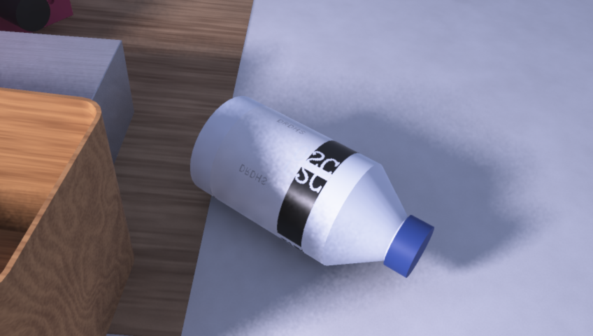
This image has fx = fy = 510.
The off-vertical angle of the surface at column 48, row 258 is 0°.
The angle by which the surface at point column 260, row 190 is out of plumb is 27°.
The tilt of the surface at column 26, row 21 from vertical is 0°.
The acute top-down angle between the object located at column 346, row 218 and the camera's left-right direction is 35°.
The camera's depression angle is 44°.
